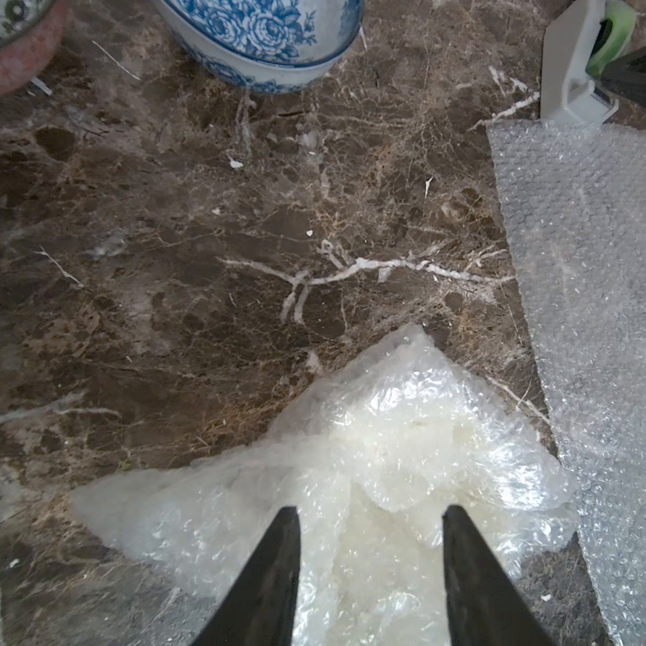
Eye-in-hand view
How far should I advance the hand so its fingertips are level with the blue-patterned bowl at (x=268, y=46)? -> about 21.3 centimetres
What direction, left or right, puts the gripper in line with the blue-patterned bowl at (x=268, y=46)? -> left
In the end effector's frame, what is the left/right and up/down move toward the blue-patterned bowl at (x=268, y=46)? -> 6.3 centimetres to the left, 13.1 centimetres up
